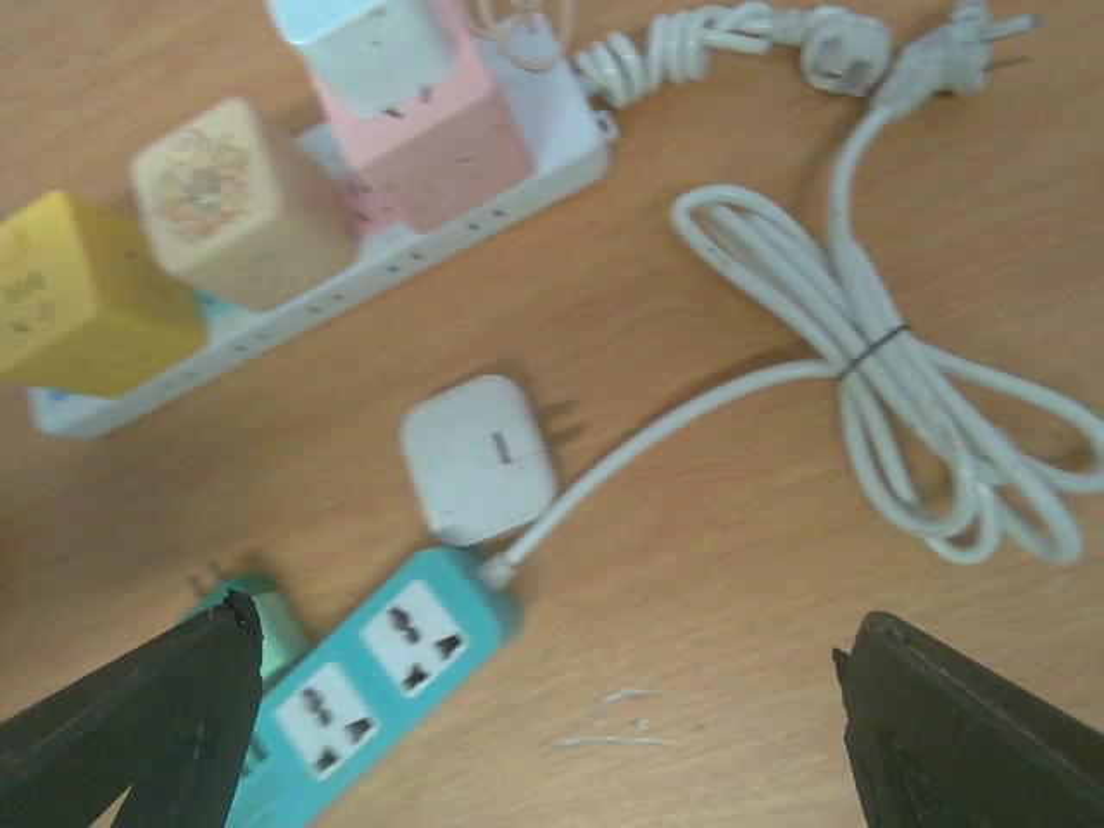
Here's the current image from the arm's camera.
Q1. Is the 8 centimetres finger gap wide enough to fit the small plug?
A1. yes

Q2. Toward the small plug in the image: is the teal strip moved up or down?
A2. up

